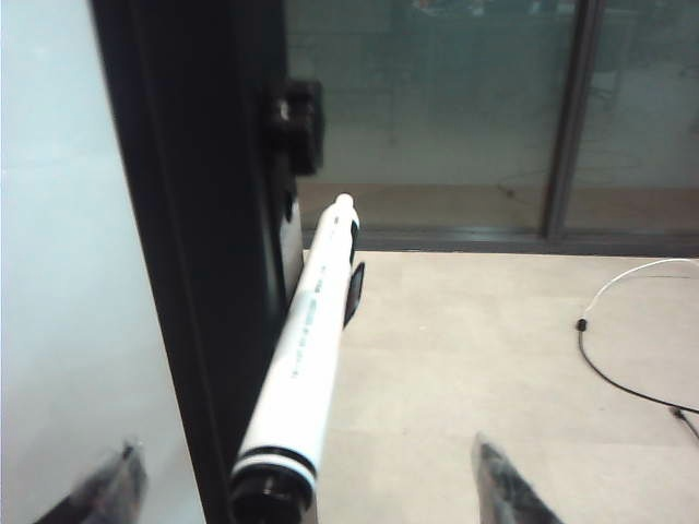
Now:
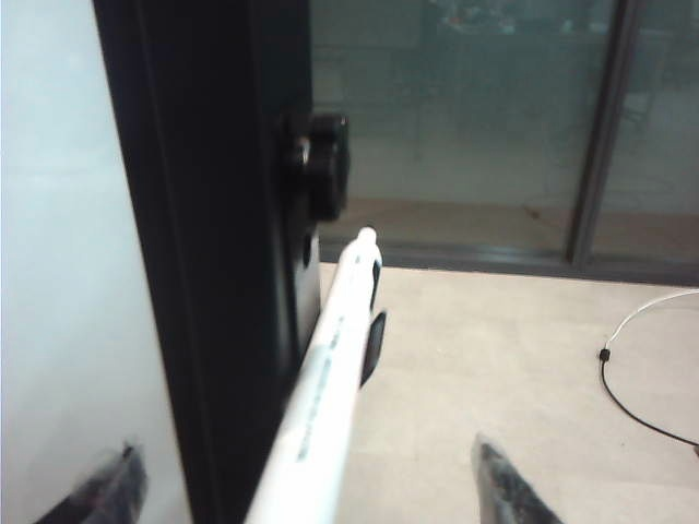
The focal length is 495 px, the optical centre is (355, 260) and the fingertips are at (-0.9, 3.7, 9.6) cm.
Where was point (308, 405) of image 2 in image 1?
[297, 336]
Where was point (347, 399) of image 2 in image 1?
[337, 334]
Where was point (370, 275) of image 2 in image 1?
[349, 233]
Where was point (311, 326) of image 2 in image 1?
[296, 278]
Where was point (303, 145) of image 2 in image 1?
[280, 106]
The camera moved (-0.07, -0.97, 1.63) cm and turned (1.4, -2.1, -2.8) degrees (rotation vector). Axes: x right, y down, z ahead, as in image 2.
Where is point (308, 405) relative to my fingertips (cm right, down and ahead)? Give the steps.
Match in image 1: (297, 336)
Lens distortion: small
With the camera's turn undone = (297, 336) rotated by (-1.4, 2.1, 2.8) degrees = (311, 346)
Parallax in y = 346 - 405 = -59 px
Pixels from centre = 346 - 260 = 86 px
Depth = (focal length * move down - pixels from centre * move ahead) / parallax = (495 * (-0.97) - 86 * 1.63) / (-59) = (-480.15 - 140.18) / (-59) = -620.33 / (-59) = 10.5 cm
Right of the camera = (x - centre x) * depth / focal length = (308 - 355) * 10.5 / 495 = -1.0 cm
Down from the camera = (y - centre y) * depth / focal length = (405 - 260) * 10.5 / 495 = 3.1 cm
Offset = (right, down, depth) - fingertips = (-1.0, 3.1, 10.5) - (-0.9, 3.7, 9.6) = (-0.1, -0.6, 0.9) cm
Between the fingers? maybe
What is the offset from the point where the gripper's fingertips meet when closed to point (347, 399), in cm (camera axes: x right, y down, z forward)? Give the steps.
Match in image 1: (337, 334)
Lens distortion: small
With the camera's turn undone = (337, 334) rotated by (-1.4, 2.1, 2.8) degrees = (351, 346)
Parallax in y = 346 - 399 = -53 px
Pixels from centre = 346 - 260 = 86 px
Depth = (focal length * move down - pixels from centre * move ahead) / parallax = (495 * (-0.97) - 86 * 1.63) / (-53) = (-480.15 - 140.18) / (-53) = -620.33 / (-53) = 11.7 cm
Right of the camera = (x - centre x) * depth / focal length = (347 - 355) * 11.7 / 495 = -0.2 cm
Down from the camera = (y - centre y) * depth / focal length = (399 - 260) * 11.7 / 495 = 3.3 cm
Offset = (right, down, depth) - fingertips = (-0.2, 3.3, 11.7) - (-0.9, 3.7, 9.6) = (0.7, -0.4, 2.1) cm
Between the fingers? no
